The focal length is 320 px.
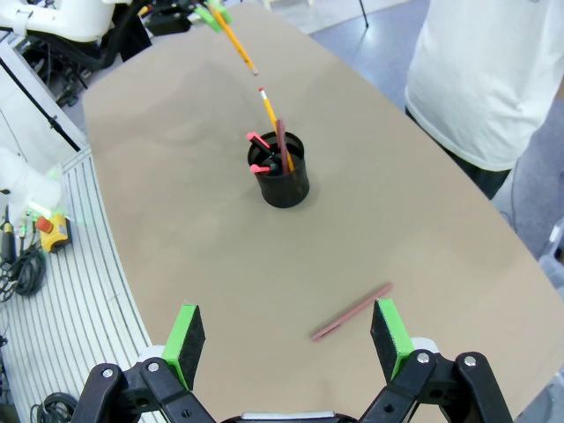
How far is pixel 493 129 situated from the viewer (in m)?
0.524

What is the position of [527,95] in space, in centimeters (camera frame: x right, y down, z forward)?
(45.2, -22.8, 43.1)

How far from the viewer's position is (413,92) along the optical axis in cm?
65.8

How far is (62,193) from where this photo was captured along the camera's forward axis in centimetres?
79.5

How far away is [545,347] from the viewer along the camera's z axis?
35.4 cm

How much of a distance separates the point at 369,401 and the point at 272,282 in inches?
8.97

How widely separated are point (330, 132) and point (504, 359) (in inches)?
19.38

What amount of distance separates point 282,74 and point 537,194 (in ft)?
5.153

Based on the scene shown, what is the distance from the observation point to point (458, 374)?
0.264 feet

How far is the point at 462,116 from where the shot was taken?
0.559 metres

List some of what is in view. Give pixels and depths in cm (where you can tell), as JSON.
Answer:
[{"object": "holder", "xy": [284, 181], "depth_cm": 45.3}, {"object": "reddish-brown pen", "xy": [282, 142], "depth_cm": 42.8}, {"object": "orange pencil", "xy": [269, 113]}]

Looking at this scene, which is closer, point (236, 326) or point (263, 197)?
point (236, 326)

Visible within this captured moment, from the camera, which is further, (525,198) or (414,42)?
(414,42)

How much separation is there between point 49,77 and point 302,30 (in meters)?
2.515

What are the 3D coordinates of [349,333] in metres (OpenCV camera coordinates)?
(0.095, 0.162, 0.428)

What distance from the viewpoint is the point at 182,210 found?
55.2 centimetres

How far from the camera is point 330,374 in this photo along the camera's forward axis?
0.408m

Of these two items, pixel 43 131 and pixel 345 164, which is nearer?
pixel 345 164
